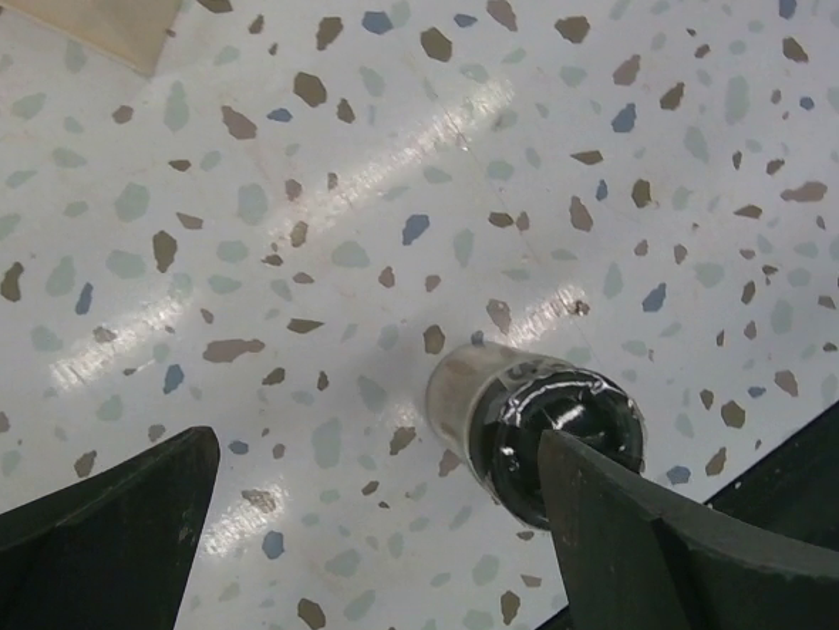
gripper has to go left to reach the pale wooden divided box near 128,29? Yes
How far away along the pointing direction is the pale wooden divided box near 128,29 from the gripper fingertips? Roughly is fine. 17 centimeters
